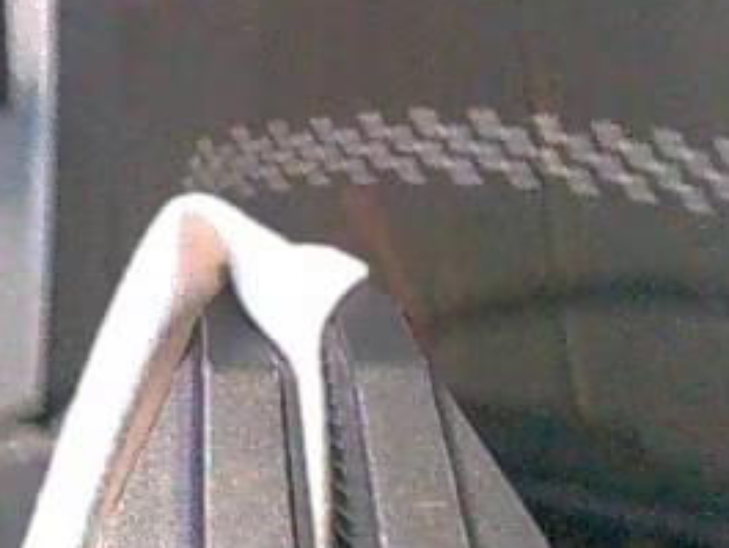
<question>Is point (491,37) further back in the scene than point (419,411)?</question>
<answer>Yes</answer>
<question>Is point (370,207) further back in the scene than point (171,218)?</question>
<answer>Yes</answer>
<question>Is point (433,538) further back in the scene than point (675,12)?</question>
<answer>No</answer>
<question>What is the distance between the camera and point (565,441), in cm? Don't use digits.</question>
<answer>Forty-five centimetres</answer>
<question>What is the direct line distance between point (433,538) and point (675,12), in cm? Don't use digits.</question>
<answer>Thirty-six centimetres</answer>
